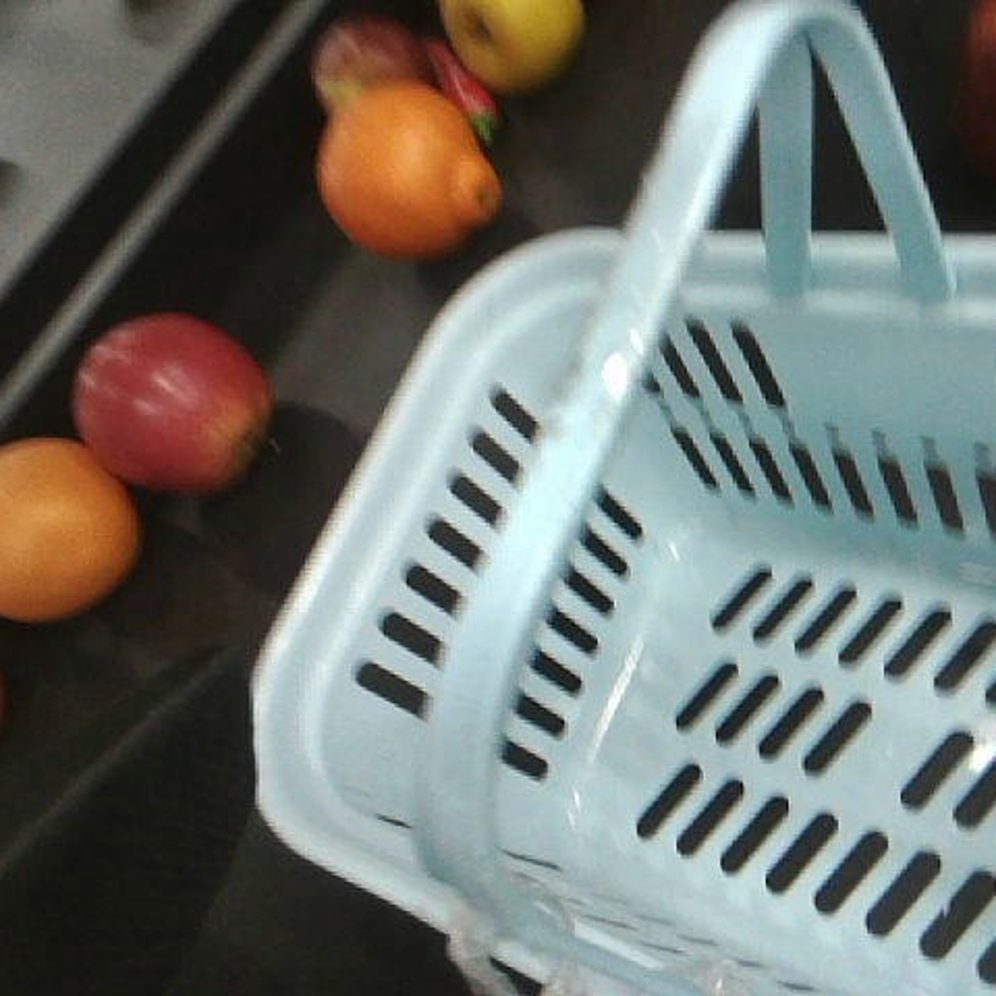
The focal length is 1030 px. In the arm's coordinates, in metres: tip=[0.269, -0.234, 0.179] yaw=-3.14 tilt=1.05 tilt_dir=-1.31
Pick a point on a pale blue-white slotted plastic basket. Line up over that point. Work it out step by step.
Pale blue-white slotted plastic basket: pixel (712, 519)
Where the gripper would land: (957, 993)
Gap right in the image ≈ -0.065 m
Gap up in the image ≈ 0.174 m
Image right, in the arm's axes = (cos(yaw), sin(yaw)) = (cos(-3.14), sin(-3.14)) = (-1.000, -0.002)
Image up, in the arm's axes = (-sin(yaw), cos(yaw)) = (0.002, -1.000)
Move = gap right × image right + gap up × image up = -0.065 × (-1.000, -0.002) + 0.174 × (0.002, -1.000) = (0.065, -0.174) m
Goal = tip + move = (0.269, -0.234) + (0.065, -0.174) = (0.334, -0.408) m
Distance to move = √(0.065² + (-0.174)²) = 0.186 m
Lined up to begin with (within 0.02 m)? 0.186 ≥ 0.02, so no
